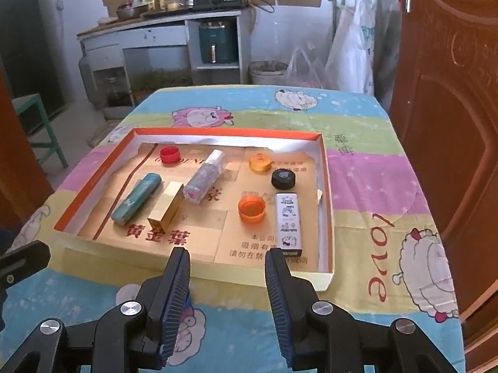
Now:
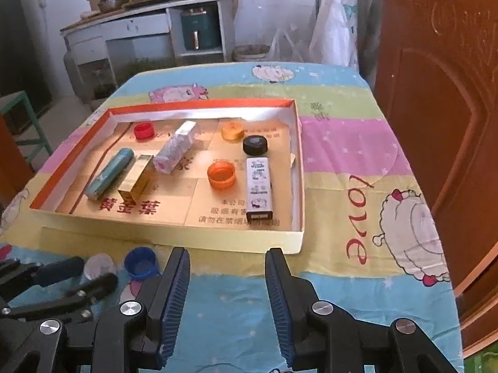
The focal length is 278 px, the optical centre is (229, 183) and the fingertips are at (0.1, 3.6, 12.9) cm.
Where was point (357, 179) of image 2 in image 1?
[379, 218]
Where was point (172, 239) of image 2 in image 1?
[203, 272]
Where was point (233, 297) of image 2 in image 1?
[263, 331]
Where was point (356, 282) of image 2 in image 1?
[376, 318]
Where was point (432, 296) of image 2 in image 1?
[443, 332]
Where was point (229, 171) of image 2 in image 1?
[259, 206]
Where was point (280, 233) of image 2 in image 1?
[310, 273]
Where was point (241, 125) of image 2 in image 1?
[269, 157]
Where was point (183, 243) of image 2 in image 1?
[214, 276]
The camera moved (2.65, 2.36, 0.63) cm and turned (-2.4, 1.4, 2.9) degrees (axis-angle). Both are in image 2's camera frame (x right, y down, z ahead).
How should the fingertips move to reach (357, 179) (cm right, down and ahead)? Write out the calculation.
Same point in image 1: (379, 218)
Lens distortion: too large to triangulate
Depth ≈ 28.9 cm
Right of the camera ≈ 14.3 cm
Down from the camera ≈ -0.4 cm
From the fingertips = (right, down, depth) − fingertips = (14.3, -0.4, 28.9) − (0.1, 3.6, 12.9) = (14.2, -4.0, 16.0) cm
Is that point where the fingertips would close? no
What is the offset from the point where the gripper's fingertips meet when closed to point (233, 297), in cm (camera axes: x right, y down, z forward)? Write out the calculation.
Same point in image 1: (263, 331)
Lens distortion: too large to triangulate
Depth ≈ 20.6 cm
Right of the camera ≈ 0.3 cm
Down from the camera ≈ 9.0 cm
From the fingertips = (right, down, depth) − fingertips = (0.3, 9.0, 20.6) − (0.1, 3.6, 12.9) = (0.2, 5.4, 7.7) cm
Is that point where the fingertips would close? no
